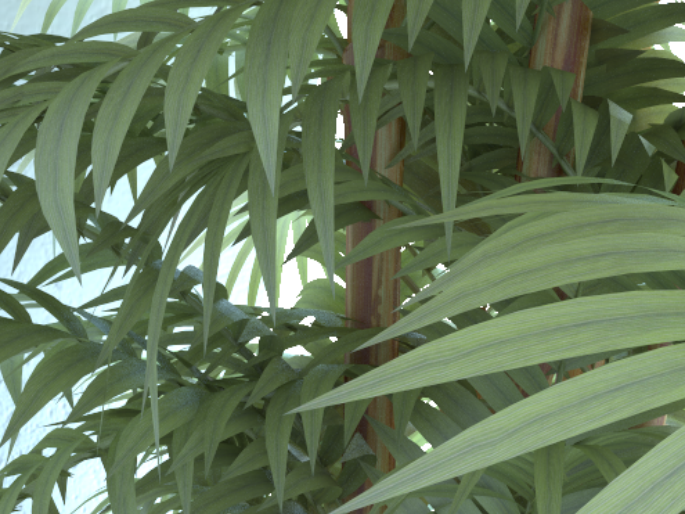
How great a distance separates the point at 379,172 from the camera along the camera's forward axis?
0.62 meters

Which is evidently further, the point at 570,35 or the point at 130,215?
the point at 570,35

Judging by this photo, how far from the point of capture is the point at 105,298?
63cm

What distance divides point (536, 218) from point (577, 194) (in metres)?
0.02

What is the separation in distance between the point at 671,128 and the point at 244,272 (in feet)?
4.36

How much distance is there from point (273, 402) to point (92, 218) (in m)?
0.12

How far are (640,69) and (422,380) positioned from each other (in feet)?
1.41

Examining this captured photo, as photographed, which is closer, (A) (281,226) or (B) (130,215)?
(B) (130,215)

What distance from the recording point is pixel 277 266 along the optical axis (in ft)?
3.31

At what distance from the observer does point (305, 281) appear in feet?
3.33

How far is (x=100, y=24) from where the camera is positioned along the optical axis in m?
0.48

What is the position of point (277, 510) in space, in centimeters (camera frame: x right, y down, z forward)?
(-3, 12, 60)

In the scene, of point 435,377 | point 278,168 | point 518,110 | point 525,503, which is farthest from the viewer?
point 525,503

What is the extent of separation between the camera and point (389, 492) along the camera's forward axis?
0.65 ft

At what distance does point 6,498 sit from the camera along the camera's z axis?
517mm

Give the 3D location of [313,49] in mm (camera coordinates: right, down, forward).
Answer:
(-9, -70, 422)

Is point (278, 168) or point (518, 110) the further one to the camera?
point (518, 110)

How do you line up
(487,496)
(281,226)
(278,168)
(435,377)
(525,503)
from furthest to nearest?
(281,226), (525,503), (487,496), (278,168), (435,377)

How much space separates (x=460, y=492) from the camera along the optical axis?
37 cm

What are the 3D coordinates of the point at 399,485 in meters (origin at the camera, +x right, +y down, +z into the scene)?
(0.01, 0.04, 0.20)

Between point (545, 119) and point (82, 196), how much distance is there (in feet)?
0.68

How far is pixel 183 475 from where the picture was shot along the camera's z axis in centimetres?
51

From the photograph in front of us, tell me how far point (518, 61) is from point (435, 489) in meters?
0.24
